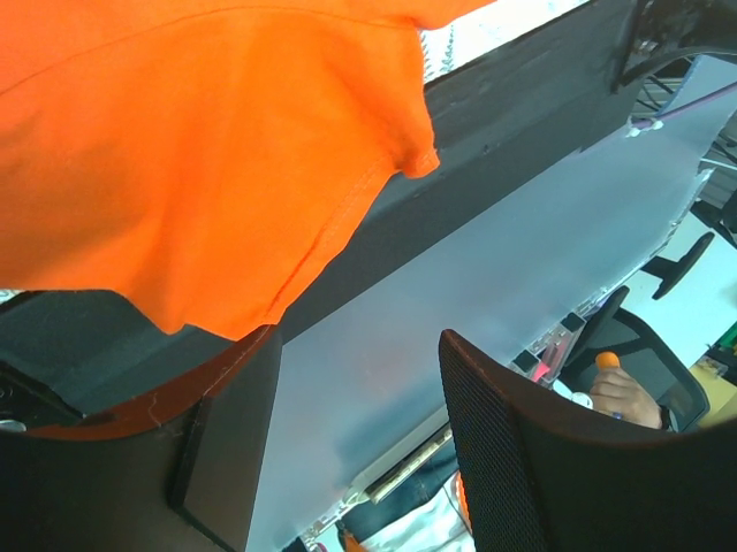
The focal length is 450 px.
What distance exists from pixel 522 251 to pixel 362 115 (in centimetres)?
27.7

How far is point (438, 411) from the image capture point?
0.582m

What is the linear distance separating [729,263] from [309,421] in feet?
7.890

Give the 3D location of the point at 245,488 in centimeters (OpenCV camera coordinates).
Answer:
(-2.8, 5.1, 11.0)

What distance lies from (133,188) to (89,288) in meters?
0.048

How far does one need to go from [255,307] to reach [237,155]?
3.53 inches

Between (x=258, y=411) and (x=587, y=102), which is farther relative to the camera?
(x=587, y=102)

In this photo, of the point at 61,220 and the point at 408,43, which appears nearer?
the point at 61,220

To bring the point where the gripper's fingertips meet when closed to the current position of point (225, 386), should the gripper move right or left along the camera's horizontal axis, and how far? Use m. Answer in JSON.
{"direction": "left", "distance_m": 0.026}

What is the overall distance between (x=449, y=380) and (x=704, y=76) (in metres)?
0.492

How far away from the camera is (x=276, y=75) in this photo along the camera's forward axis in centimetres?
16.9

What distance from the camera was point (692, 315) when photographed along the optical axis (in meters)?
2.051

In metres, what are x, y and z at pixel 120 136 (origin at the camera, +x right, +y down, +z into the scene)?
(-0.079, -0.048, 0.148)

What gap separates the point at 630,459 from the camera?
0.044 meters

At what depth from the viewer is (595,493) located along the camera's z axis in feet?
0.172

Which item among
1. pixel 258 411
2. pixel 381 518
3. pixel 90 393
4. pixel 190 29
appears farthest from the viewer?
pixel 381 518

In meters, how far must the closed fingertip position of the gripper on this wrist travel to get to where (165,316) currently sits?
0.090

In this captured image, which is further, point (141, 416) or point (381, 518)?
point (381, 518)

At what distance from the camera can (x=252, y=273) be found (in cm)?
22.6

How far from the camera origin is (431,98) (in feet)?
0.760

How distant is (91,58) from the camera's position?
5.17 inches

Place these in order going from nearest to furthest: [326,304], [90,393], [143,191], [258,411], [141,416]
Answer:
1. [141,416]
2. [258,411]
3. [143,191]
4. [90,393]
5. [326,304]

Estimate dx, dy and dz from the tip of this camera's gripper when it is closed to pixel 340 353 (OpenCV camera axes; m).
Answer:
(-0.013, 0.037, 0.189)

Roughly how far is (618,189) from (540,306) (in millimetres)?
170

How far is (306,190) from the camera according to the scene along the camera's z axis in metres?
0.215

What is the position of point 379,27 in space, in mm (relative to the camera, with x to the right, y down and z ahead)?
(8, -98, 174)

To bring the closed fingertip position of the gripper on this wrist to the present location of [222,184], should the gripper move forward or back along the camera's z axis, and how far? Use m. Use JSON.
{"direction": "forward", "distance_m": 0.035}
